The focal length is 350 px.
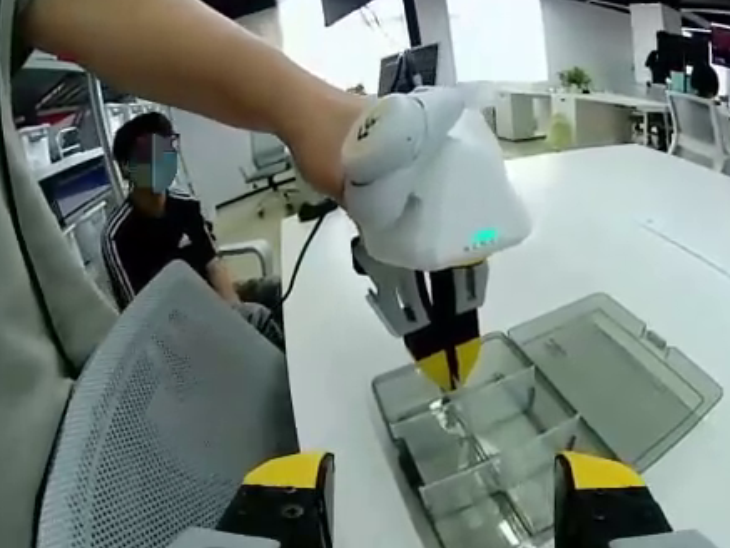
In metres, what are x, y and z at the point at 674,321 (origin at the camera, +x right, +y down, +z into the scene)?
(0.328, 0.046, 0.269)

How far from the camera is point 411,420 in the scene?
217mm

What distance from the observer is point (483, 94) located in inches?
166.77

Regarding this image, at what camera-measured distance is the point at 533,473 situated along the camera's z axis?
20.1cm

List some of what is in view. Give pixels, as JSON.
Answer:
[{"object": "grey mesh chair", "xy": [154, 428]}]

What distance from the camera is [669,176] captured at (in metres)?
0.63

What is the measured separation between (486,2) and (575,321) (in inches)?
203.62

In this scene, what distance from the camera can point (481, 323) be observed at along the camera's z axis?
0.36 meters

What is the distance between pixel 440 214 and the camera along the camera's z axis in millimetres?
130

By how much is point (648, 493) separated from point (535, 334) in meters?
0.23

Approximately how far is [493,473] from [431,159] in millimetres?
186

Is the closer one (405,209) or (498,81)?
(405,209)

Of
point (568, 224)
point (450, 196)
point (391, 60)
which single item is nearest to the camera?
point (450, 196)

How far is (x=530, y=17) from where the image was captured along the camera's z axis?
12.000 ft

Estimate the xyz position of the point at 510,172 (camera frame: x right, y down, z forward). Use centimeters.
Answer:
(34.8, -25.6, 79.3)

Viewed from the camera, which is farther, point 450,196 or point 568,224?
point 568,224

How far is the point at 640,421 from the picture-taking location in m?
0.19
